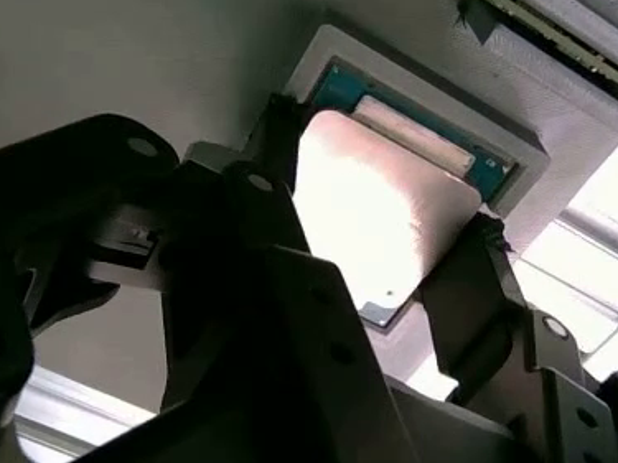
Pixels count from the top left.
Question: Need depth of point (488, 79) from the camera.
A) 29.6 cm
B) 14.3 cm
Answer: B)

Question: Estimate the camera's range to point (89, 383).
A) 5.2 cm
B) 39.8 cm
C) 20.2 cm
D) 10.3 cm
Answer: C)

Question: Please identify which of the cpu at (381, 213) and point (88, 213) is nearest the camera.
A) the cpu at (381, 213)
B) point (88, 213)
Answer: B)

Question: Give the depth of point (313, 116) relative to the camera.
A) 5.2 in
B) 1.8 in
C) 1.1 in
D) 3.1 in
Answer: A)

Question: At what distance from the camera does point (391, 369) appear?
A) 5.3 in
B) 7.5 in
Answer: B)

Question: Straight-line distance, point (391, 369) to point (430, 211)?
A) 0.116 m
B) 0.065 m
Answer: B)

